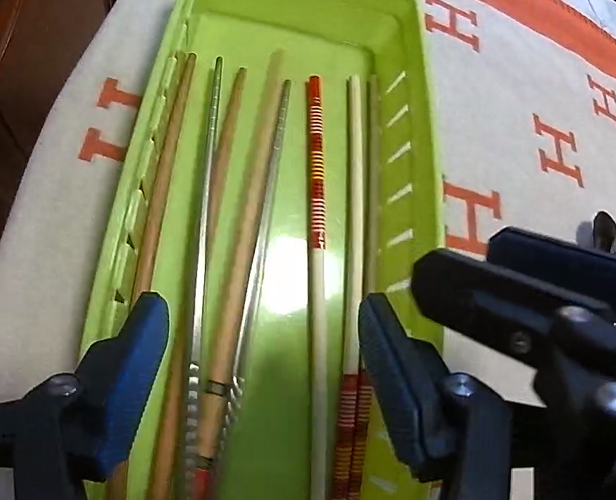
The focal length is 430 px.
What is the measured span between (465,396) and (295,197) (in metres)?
0.13

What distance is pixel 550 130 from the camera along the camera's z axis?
0.866ft

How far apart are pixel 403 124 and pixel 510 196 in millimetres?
92

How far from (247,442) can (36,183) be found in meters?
0.14

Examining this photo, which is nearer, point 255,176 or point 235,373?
point 235,373

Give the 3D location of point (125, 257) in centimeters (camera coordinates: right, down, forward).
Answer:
(-6.2, 0.4, 14.0)

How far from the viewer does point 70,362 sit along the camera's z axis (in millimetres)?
146

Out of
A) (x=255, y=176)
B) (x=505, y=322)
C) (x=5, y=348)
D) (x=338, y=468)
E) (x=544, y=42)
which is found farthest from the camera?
(x=544, y=42)

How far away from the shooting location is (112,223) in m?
0.13

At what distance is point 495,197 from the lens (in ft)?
0.76

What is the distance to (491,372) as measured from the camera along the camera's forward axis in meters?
0.20

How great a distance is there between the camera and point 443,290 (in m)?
0.10

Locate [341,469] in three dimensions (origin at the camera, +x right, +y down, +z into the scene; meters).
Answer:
(0.016, 0.093, 0.165)

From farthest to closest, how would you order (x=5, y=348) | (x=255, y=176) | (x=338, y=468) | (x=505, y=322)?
1. (x=255, y=176)
2. (x=338, y=468)
3. (x=5, y=348)
4. (x=505, y=322)

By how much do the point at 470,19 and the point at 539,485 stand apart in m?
0.30

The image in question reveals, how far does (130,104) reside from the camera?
0.18m

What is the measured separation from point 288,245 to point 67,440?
0.431 feet

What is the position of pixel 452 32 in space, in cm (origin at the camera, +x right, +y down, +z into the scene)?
(10.3, -14.4, 25.9)

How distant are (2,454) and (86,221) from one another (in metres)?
0.12

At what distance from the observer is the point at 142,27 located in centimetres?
18.6

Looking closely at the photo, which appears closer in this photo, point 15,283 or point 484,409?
point 484,409

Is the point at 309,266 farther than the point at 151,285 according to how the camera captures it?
Yes

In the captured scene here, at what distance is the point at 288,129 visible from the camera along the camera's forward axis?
0.20 meters
